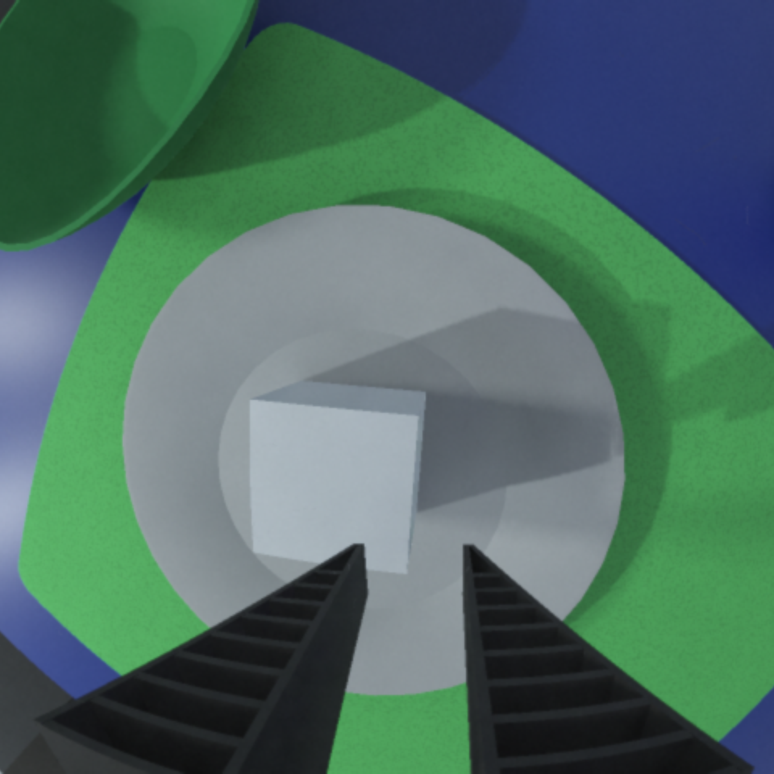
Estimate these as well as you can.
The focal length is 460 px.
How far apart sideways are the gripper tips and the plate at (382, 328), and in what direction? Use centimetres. It's 1.5 cm to the left.
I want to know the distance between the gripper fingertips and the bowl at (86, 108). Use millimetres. Something like 273 mm.
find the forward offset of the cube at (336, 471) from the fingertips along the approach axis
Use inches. Around 0.3 in forward.
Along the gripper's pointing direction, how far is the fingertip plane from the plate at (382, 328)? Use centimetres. Roughly 5.7 cm.
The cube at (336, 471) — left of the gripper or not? yes
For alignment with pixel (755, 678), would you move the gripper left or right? Should be right.
